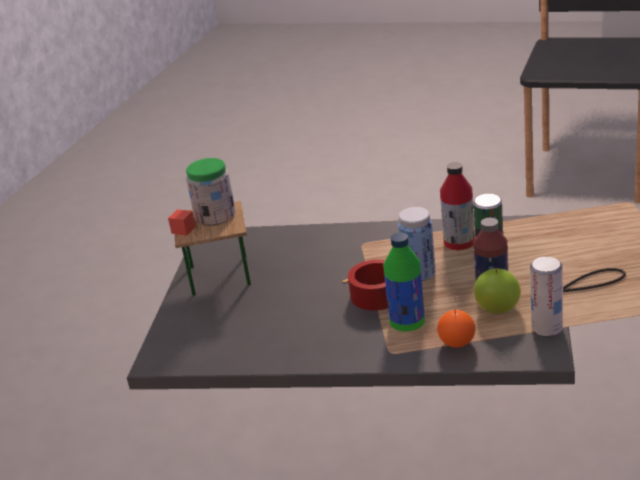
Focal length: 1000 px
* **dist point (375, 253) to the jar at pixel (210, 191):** 0.4 metres
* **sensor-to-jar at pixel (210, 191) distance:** 1.9 metres
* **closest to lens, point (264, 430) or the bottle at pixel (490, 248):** The bottle at pixel (490, 248)
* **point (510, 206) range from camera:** 3.6 metres
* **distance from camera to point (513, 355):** 1.7 metres
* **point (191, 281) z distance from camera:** 2.0 metres
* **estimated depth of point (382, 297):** 1.8 metres
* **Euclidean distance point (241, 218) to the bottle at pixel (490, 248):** 0.5 metres
